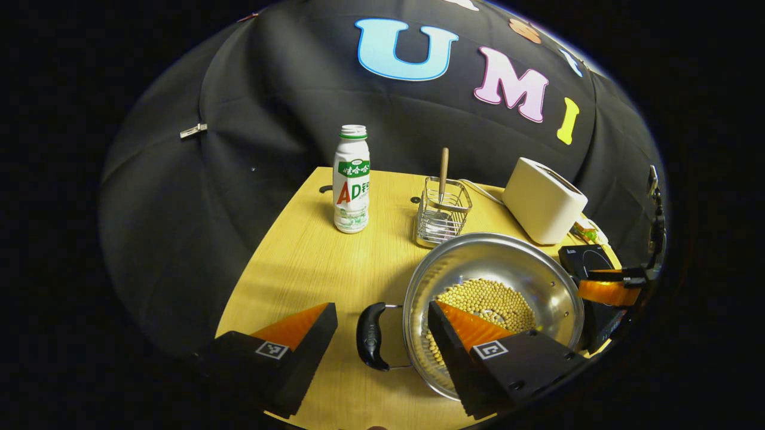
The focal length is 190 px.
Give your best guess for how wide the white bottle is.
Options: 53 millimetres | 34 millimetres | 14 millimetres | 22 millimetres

53 millimetres

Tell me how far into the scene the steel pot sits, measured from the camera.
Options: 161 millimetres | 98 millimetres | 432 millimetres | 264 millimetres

264 millimetres

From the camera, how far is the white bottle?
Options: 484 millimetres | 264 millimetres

264 millimetres

